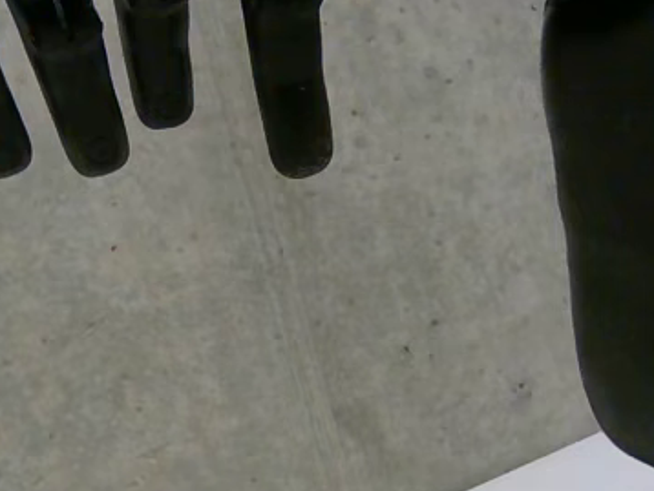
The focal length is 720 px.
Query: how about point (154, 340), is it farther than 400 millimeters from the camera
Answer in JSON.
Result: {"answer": true}
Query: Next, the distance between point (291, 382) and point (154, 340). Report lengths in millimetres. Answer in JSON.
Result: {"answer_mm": 129}
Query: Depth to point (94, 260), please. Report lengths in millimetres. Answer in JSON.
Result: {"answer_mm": 586}
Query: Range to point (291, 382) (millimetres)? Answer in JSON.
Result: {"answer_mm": 639}
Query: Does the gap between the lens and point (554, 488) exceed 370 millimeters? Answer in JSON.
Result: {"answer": true}
